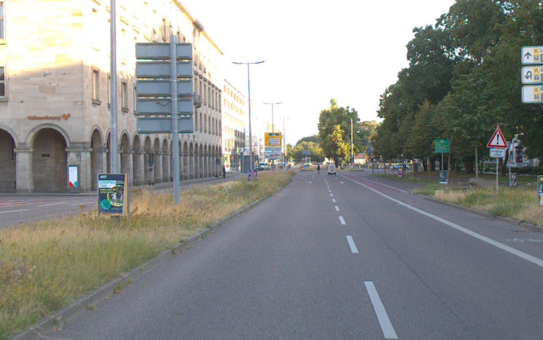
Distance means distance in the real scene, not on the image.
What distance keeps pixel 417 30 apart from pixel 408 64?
539cm

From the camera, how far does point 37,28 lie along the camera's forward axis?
46406 mm

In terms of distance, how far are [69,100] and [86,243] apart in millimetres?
38674

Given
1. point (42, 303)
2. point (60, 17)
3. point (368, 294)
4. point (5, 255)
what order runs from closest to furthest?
1. point (42, 303)
2. point (368, 294)
3. point (5, 255)
4. point (60, 17)

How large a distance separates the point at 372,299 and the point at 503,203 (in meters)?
14.6

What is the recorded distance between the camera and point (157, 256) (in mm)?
10244

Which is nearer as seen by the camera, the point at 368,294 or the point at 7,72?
the point at 368,294

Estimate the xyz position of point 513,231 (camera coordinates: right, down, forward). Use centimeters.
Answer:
(624, 151, 1633)

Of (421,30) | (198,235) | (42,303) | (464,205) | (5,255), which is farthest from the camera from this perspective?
(421,30)

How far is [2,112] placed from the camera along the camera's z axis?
46.6 metres

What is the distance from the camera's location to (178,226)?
15.2 meters

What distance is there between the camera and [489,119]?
136ft

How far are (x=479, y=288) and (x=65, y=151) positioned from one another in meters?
47.4

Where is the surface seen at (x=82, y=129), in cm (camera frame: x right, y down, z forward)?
(-1325, -272, 4628)

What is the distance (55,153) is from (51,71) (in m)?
6.59

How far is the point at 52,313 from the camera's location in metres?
6.31

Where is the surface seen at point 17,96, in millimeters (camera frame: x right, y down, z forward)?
(-17787, -4914, 46548)

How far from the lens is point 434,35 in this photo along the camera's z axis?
7232cm

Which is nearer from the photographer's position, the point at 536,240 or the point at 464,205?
the point at 536,240

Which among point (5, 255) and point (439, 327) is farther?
point (5, 255)

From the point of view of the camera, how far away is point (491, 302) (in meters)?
7.60

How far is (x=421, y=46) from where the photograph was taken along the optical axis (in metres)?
71.6

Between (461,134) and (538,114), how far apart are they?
36.2 ft
